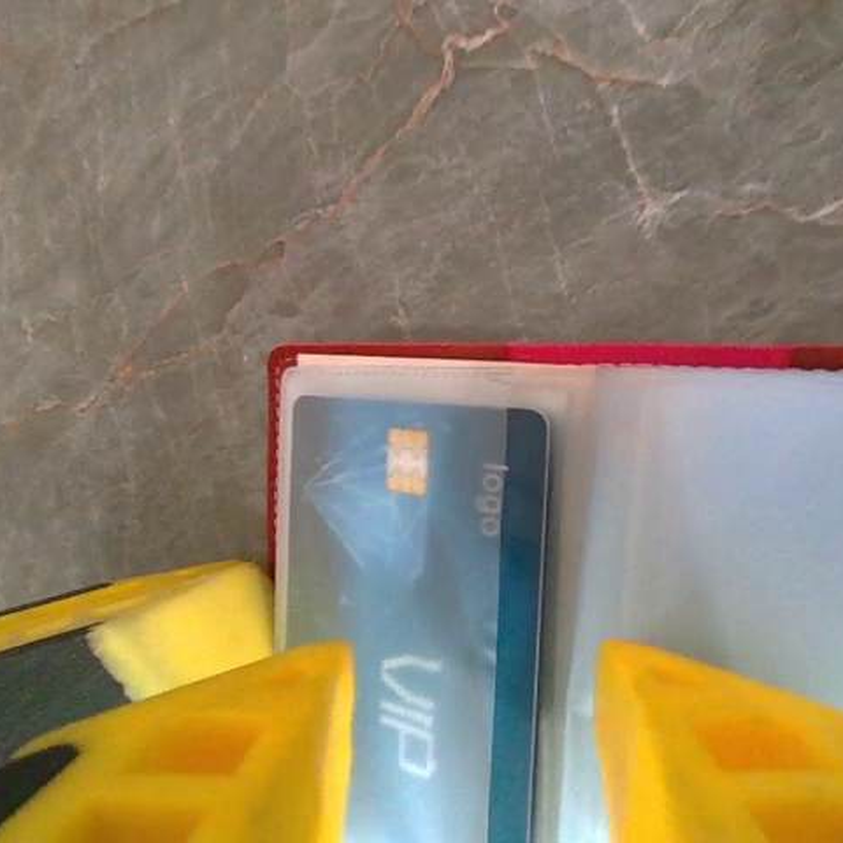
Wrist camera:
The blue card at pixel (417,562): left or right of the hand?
Going by the photo, left.

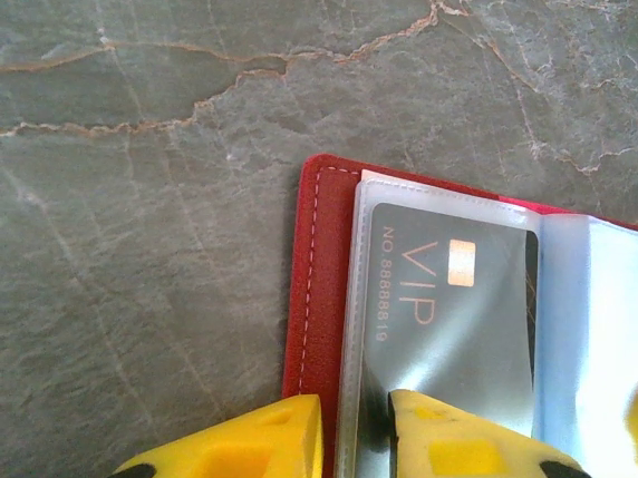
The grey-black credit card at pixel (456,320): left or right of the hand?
Going by the photo, right.

